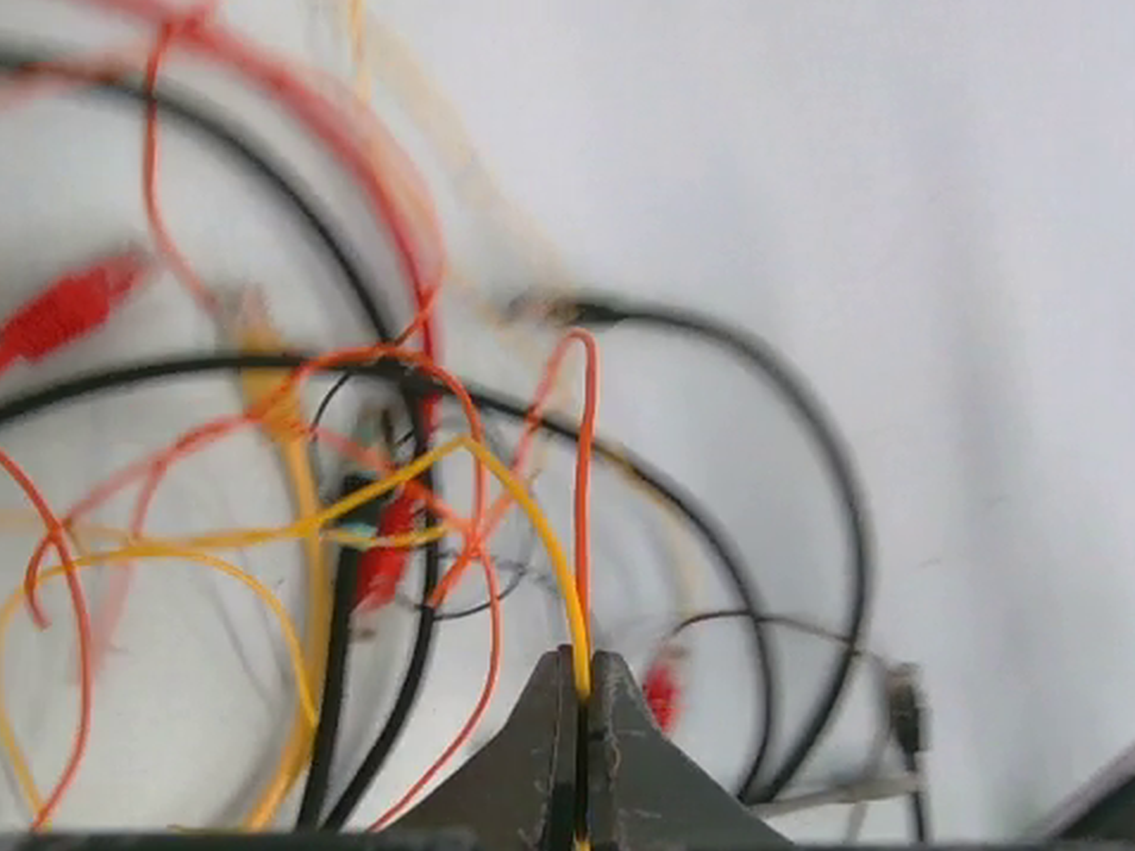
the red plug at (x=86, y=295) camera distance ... 23 centimetres.
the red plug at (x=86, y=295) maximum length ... 4 centimetres.
